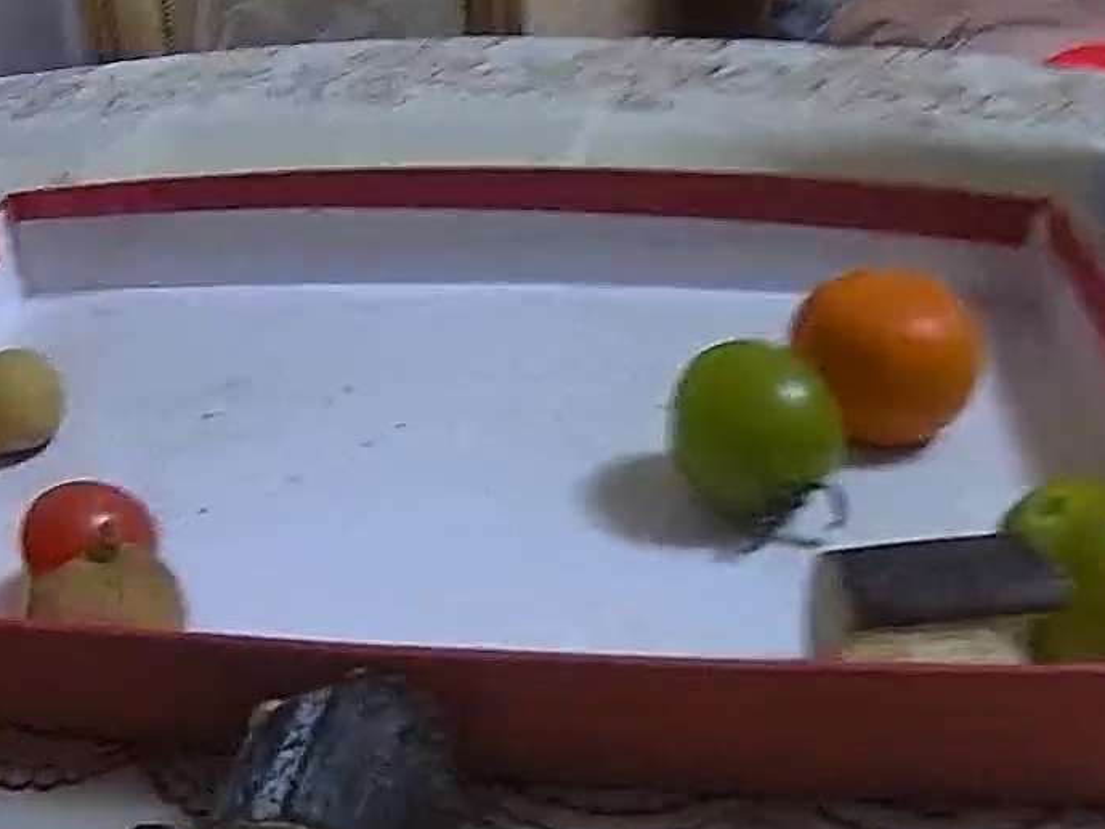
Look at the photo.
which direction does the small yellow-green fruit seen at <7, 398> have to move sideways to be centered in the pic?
right
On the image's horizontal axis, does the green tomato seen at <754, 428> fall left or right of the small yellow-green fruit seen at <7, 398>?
right
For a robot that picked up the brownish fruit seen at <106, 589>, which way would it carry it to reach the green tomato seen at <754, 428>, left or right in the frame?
right
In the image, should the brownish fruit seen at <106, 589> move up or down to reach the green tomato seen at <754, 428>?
up
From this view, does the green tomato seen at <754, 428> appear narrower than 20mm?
no
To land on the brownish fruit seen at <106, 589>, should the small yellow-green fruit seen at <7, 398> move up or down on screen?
down
